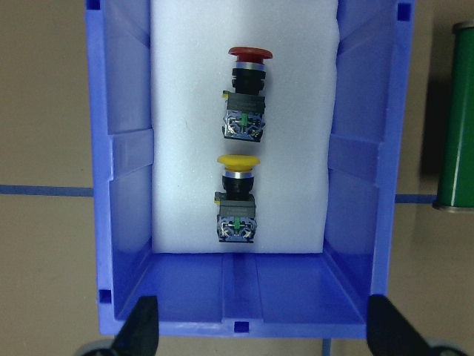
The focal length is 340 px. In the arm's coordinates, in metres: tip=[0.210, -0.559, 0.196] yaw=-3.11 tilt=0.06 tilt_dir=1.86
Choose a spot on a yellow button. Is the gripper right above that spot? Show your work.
Yellow button: at (237, 200)
Going straight down, the gripper lands at: (250, 216)
Error right in the picture ≈ -0.012 m
Error up in the picture ≈ 0.013 m
Picture right, in the arm's axes = (cos(yaw), sin(yaw)) = (cos(-3.11), sin(-3.11)) = (-1.000, -0.032)
Picture up, in the arm's axes = (-sin(yaw), cos(yaw)) = (0.032, -1.000)
Move = error right × picture right + error up × picture up = -0.012 × (-1.000, -0.032) + 0.013 × (0.032, -1.000) = (0.012, -0.013) m
Goal = tip + move = (0.210, -0.559) + (0.012, -0.013) = (0.222, -0.572) m
Distance to move = √(0.012² + (-0.013)²) = 0.018 m
Lined up (within 0.02 m)? 0.018 < 0.02, so yes
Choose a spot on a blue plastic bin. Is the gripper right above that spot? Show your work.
Blue plastic bin: at (122, 149)
Going straight down, the gripper lands at: (250, 216)
Error right in the picture ≈ -0.095 m
Error up in the picture ≈ 0.065 m
Picture right, in the arm's axes = (cos(yaw), sin(yaw)) = (cos(-3.11), sin(-3.11)) = (-1.000, -0.032)
Picture up, in the arm's axes = (-sin(yaw), cos(yaw)) = (0.032, -1.000)
Move = error right × picture right + error up × picture up = -0.095 × (-1.000, -0.032) + 0.065 × (0.032, -1.000) = (0.097, -0.062) m
Goal = tip + move = (0.210, -0.559) + (0.097, -0.062) = (0.307, -0.621) m
Distance to move = √(0.097² + (-0.062)²) = 0.115 m
Lined up (within 0.02 m)? 0.115 ≥ 0.02, so no
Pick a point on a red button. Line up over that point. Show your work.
Red button: at (244, 93)
Going straight down, the gripper lands at: (250, 216)
Error right in the picture ≈ -0.004 m
Error up in the picture ≈ 0.107 m
Picture right, in the arm's axes = (cos(yaw), sin(yaw)) = (cos(-3.11), sin(-3.11)) = (-1.000, -0.032)
Picture up, in the arm's axes = (-sin(yaw), cos(yaw)) = (0.032, -1.000)
Move = error right × picture right + error up × picture up = -0.004 × (-1.000, -0.032) + 0.107 × (0.032, -1.000) = (0.007, -0.107) m
Goal = tip + move = (0.210, -0.559) + (0.007, -0.107) = (0.217, -0.666) m
Distance to move = √(0.007² + (-0.107)²) = 0.107 m
Lined up to begin with (within 0.02 m)? 0.107 ≥ 0.02, so no
